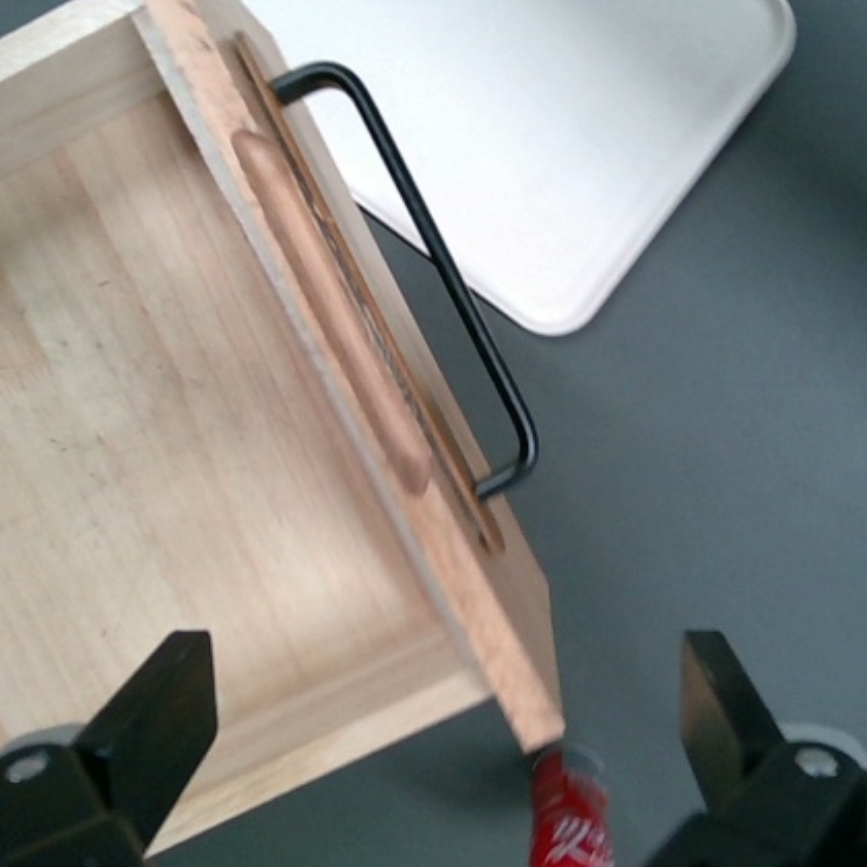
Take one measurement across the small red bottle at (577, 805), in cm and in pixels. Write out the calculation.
Actual size ≈ 5.2 cm
Edges: (531, 805), (607, 805)
Size in pixels = 607 − 531 = 76 px
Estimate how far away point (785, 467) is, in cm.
55.1
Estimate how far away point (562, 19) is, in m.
0.526
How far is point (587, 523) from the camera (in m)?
0.564
